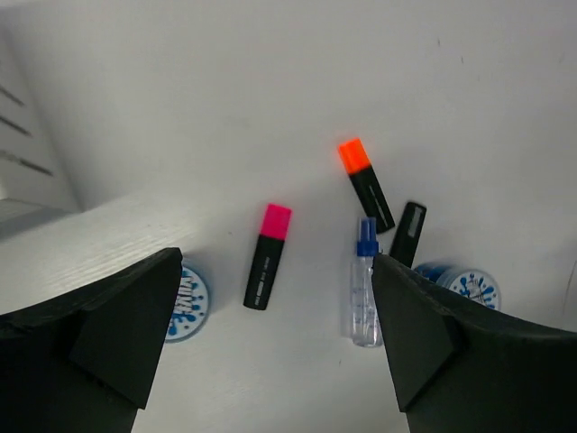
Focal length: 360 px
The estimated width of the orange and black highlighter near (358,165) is 2.5cm.
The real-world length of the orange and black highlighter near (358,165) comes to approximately 10.3cm.
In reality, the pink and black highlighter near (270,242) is 2.5cm wide.
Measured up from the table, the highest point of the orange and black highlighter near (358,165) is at 1.6cm.
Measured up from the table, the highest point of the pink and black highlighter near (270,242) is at 1.6cm.
